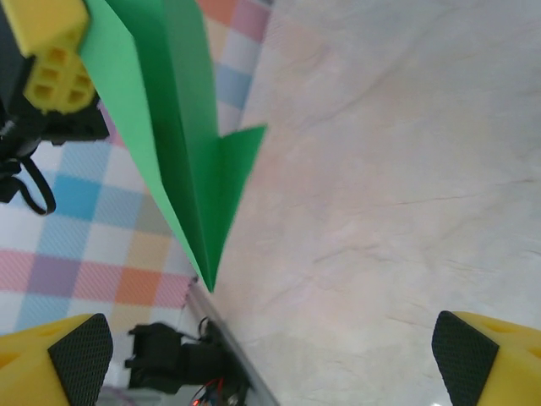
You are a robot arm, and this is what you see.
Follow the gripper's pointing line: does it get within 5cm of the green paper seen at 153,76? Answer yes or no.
no
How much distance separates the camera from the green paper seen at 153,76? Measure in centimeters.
15.6cm
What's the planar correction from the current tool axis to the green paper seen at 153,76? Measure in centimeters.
left by 5.5cm / up by 5.8cm
